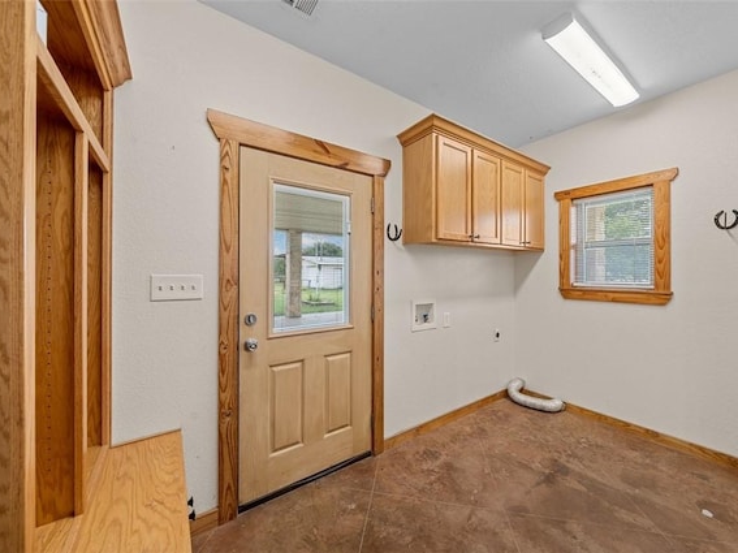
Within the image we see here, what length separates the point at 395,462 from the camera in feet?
7.04

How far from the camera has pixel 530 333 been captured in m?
3.29

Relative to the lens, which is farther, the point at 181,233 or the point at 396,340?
the point at 396,340

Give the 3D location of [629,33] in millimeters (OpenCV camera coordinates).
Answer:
(1480, -1389, 1808)

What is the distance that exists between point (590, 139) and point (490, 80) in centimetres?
131

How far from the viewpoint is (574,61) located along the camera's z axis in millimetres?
1979

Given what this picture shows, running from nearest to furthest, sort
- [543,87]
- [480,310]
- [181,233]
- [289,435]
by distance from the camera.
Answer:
[181,233] → [289,435] → [543,87] → [480,310]

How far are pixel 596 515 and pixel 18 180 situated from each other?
2631 mm

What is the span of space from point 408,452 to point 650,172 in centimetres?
288

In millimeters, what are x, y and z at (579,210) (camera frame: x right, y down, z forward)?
(1988, -629, 2990)

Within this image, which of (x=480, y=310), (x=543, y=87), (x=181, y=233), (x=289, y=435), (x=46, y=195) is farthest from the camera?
(x=480, y=310)

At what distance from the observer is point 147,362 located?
1.44 meters

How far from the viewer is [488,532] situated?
1.59 meters

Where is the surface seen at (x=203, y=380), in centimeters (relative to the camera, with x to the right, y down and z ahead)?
(-85, 53, 158)

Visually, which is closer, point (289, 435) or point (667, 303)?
point (289, 435)

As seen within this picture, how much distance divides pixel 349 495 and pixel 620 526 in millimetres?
1430

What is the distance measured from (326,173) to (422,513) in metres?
2.05

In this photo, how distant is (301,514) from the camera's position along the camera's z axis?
1667 mm

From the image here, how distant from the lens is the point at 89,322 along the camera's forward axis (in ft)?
4.01

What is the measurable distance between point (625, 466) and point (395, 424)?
5.14ft

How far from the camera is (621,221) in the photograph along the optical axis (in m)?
2.75

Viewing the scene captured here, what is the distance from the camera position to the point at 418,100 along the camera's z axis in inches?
97.6

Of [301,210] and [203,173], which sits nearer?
[203,173]
